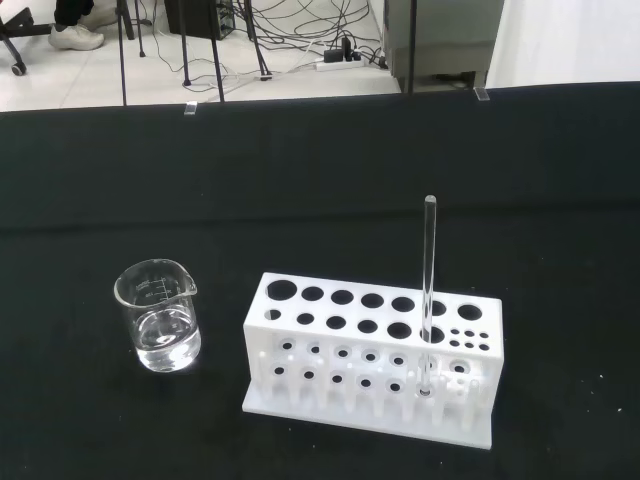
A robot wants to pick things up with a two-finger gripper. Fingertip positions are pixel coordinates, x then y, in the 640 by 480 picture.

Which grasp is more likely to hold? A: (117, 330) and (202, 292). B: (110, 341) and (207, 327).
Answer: A

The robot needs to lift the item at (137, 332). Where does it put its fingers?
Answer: [[110, 316], [203, 288]]

